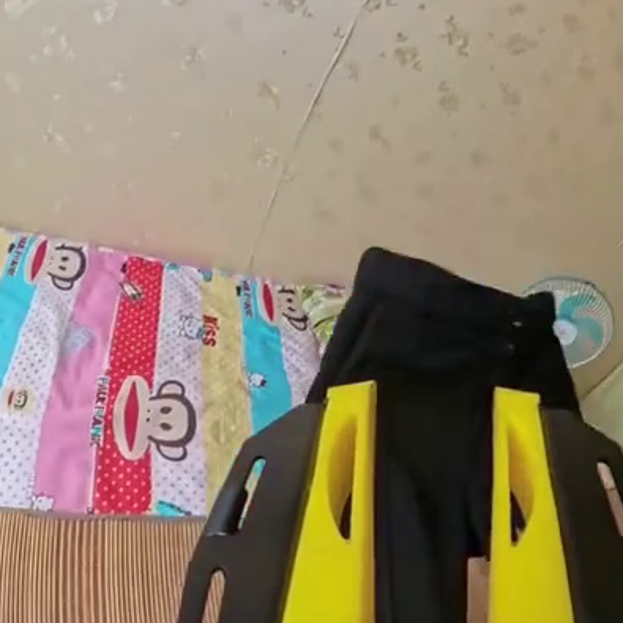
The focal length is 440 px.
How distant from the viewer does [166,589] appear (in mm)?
600

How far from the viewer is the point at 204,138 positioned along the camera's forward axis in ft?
3.39

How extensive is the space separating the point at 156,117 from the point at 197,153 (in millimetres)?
132

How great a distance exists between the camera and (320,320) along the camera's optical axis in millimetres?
1211

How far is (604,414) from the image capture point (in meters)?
1.70

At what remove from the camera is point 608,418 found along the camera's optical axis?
66.03 inches

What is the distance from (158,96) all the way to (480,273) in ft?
3.41

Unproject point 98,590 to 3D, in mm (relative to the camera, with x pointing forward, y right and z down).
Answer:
(562, -349, 386)

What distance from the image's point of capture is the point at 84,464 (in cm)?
71.9

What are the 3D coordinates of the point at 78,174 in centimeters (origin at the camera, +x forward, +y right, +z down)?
(103.4, -57.9, -34.4)

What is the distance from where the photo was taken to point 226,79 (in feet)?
3.14

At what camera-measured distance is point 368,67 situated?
3.170 ft

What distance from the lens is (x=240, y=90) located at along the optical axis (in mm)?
977

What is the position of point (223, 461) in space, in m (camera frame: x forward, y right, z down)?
(0.822, -0.177, 0.274)
